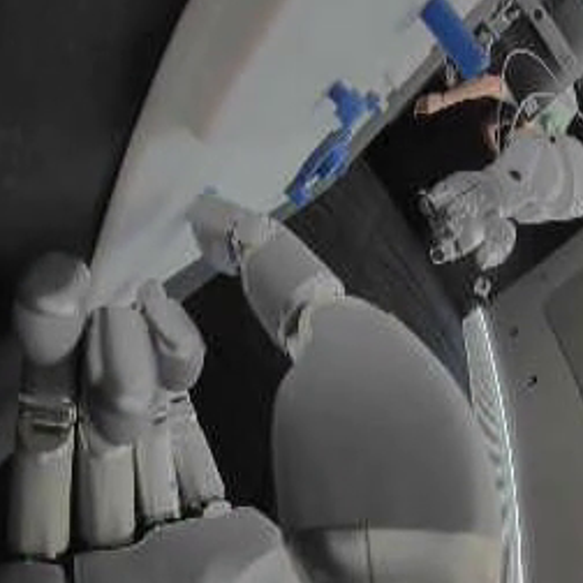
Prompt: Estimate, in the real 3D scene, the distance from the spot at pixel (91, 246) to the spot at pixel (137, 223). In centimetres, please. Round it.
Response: 2 cm

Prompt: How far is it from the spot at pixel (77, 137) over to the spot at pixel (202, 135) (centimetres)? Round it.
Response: 3 cm

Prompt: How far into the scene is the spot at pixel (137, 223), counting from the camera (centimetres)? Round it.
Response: 11 cm

